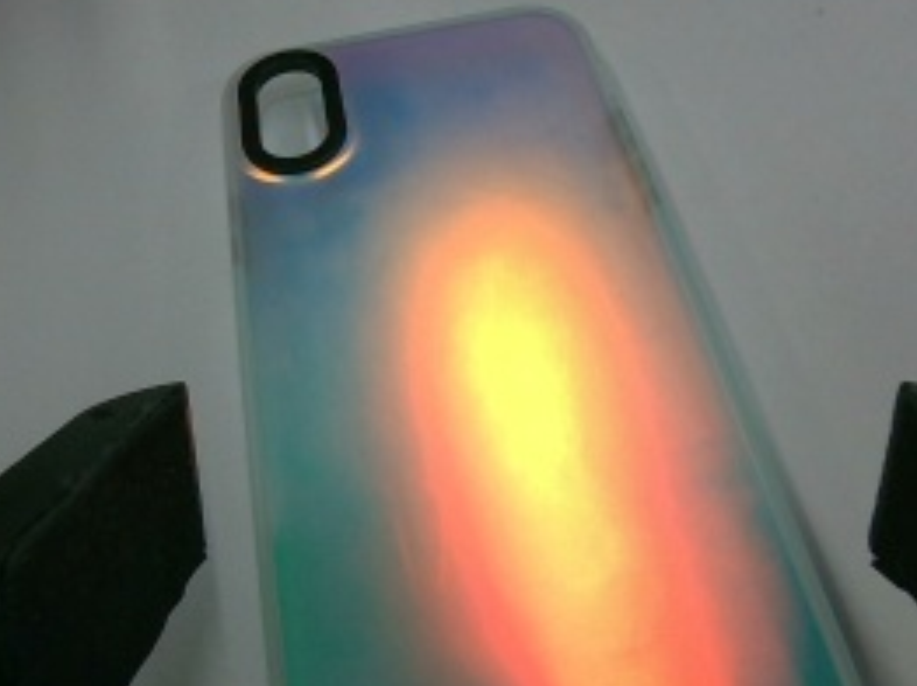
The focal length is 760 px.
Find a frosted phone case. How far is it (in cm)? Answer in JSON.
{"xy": [544, 603], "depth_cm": 11.0}
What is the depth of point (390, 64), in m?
0.162
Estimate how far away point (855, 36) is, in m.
0.164
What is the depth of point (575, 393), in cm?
12.5
